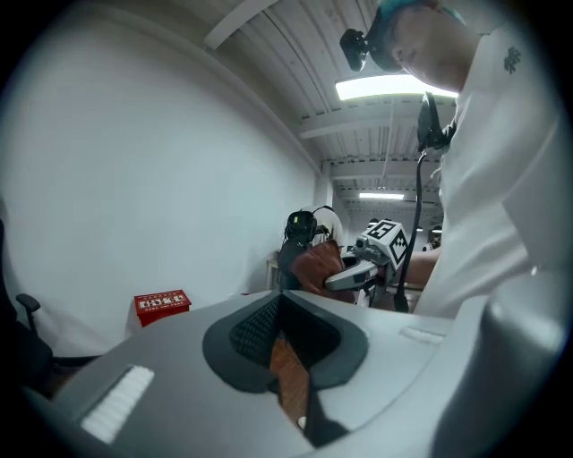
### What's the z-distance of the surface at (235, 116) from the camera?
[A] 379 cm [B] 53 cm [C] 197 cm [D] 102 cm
[D] 102 cm

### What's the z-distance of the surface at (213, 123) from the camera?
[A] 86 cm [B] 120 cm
[A] 86 cm

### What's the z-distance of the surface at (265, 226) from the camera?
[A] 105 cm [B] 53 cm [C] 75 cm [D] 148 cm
[D] 148 cm

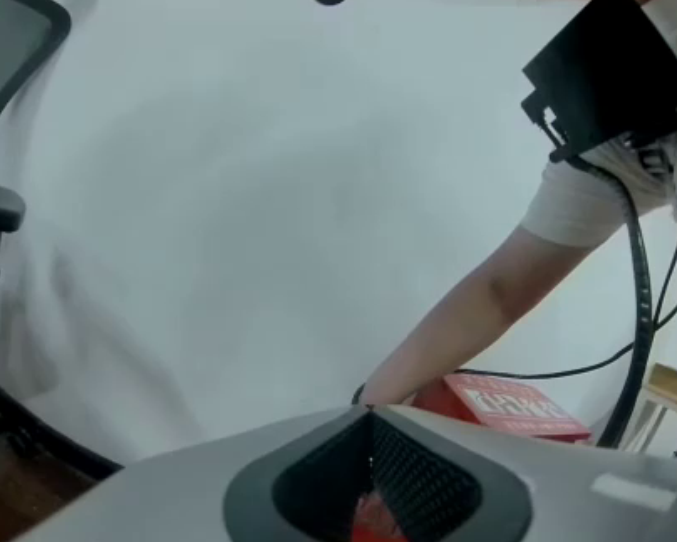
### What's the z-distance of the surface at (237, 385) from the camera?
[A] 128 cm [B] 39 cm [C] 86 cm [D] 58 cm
[B] 39 cm

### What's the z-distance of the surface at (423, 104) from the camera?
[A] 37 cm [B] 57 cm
[A] 37 cm

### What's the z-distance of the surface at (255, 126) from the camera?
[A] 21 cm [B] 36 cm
[B] 36 cm

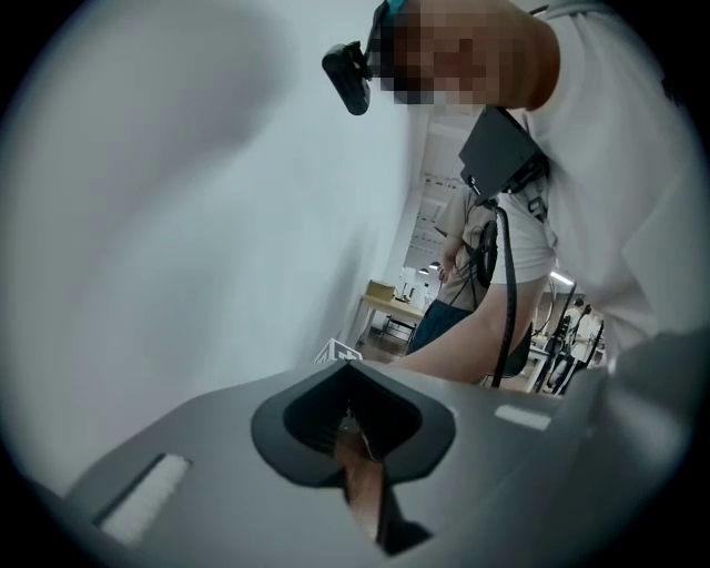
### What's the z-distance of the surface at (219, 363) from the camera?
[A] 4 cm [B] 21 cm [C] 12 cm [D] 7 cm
[B] 21 cm

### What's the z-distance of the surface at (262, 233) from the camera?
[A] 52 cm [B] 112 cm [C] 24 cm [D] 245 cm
[C] 24 cm

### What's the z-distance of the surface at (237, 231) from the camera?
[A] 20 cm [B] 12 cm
[A] 20 cm

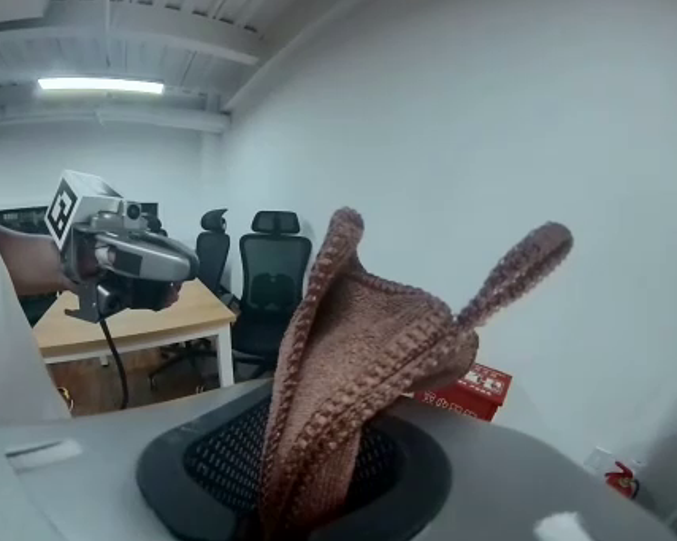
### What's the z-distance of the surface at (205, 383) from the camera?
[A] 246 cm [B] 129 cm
[B] 129 cm

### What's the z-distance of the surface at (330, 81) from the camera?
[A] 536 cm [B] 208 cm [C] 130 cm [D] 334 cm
[C] 130 cm

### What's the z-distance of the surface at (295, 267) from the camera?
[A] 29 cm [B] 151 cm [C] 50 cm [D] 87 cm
[B] 151 cm

